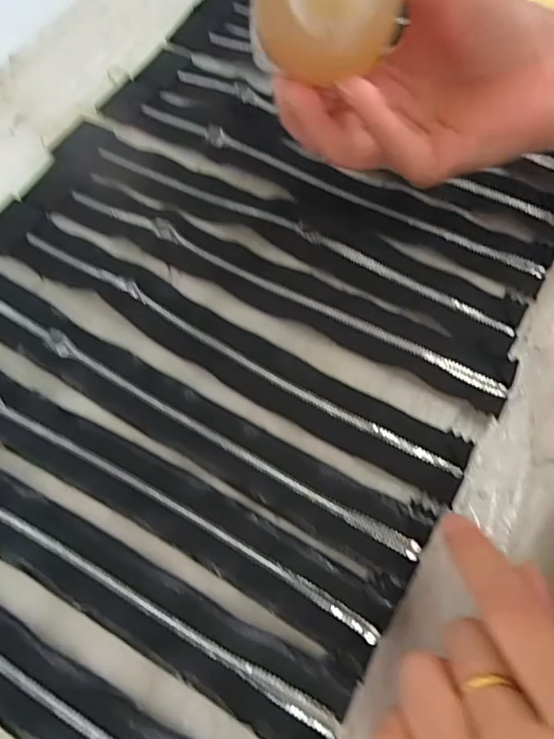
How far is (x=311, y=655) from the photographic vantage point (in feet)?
0.69

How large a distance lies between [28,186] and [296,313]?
0.18 metres

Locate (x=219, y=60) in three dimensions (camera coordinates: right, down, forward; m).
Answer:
(-0.040, -0.214, 0.363)

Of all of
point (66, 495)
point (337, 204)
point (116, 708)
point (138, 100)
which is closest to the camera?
point (116, 708)

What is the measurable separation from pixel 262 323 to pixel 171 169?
12.3cm

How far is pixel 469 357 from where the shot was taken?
26.2cm

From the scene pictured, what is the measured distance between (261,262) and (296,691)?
20.6 centimetres

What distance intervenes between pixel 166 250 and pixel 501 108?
0.589 feet

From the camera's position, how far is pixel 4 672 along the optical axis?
212 millimetres

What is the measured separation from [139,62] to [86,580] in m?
0.33

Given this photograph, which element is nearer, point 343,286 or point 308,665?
point 308,665

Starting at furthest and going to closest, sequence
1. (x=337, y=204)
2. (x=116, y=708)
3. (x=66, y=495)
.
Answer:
(x=337, y=204) → (x=66, y=495) → (x=116, y=708)

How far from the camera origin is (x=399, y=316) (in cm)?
27.4

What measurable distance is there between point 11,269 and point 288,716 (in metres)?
0.26

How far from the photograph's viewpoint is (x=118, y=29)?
37.0 cm

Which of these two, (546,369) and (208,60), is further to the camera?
(208,60)

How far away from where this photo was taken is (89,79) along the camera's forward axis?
35.8 centimetres

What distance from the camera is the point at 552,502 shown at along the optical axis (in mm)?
234

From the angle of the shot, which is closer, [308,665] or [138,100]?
[308,665]

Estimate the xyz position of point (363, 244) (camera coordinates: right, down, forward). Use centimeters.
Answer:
(4.8, -6.9, 29.2)

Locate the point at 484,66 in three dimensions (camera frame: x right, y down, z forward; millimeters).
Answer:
(92, -134, 233)

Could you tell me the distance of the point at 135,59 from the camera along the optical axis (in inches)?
14.30

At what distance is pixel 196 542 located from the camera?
0.23 meters
